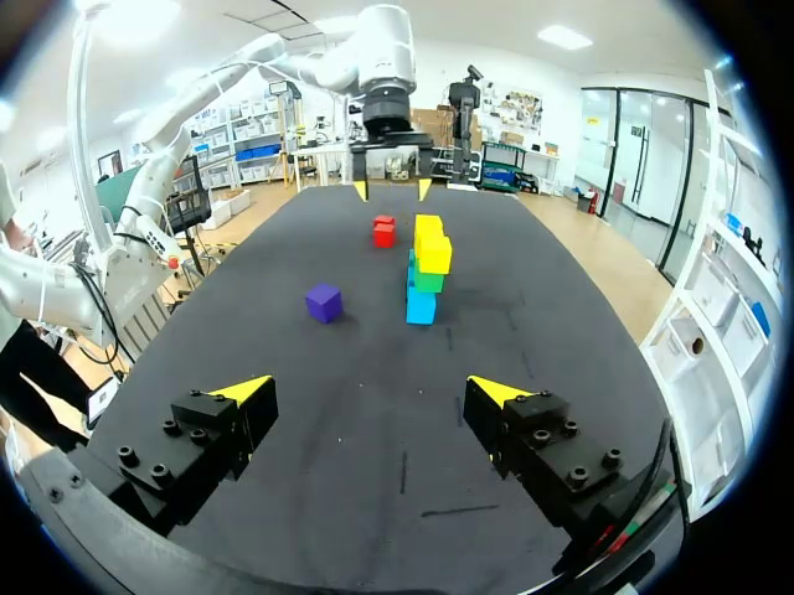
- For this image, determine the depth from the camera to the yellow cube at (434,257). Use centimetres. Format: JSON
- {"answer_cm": 25.7}
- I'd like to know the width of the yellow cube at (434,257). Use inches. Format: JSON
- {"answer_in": 1.3}
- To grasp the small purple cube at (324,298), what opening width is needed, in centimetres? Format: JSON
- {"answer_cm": 4.0}
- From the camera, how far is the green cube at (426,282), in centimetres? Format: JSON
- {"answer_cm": 27.2}
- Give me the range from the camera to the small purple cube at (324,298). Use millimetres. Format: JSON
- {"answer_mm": 284}
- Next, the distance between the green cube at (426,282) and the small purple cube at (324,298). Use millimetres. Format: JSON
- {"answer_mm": 111}
